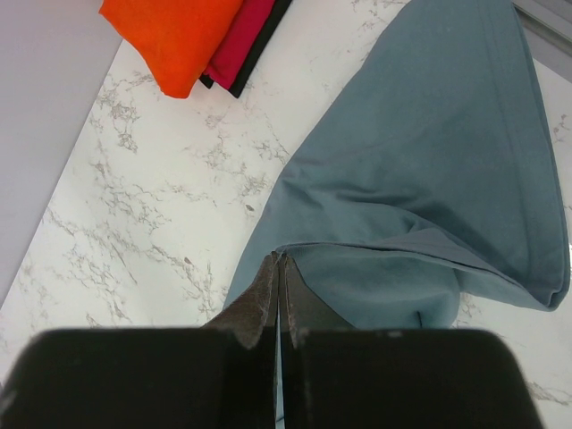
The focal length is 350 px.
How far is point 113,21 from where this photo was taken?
44.1 cm

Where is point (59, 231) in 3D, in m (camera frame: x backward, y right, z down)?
(-0.644, -0.418, 0.031)

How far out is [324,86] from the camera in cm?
35.7

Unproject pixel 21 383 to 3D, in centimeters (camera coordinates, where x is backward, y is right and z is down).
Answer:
(-3.1, -2.3, 1.5)

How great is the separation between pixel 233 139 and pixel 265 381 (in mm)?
390

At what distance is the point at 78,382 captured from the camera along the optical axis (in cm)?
3.1

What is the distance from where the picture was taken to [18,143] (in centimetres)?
53.7

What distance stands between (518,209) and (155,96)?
0.456 metres

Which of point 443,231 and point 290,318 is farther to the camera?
point 443,231

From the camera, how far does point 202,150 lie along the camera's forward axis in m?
0.448

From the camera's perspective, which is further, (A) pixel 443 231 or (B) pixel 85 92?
(B) pixel 85 92

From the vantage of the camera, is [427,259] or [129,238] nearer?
[427,259]

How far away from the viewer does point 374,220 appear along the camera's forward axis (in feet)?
1.048

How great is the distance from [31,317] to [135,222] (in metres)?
0.414

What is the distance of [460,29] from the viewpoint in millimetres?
282

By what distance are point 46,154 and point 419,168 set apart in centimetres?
59.2

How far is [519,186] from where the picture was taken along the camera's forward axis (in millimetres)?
265
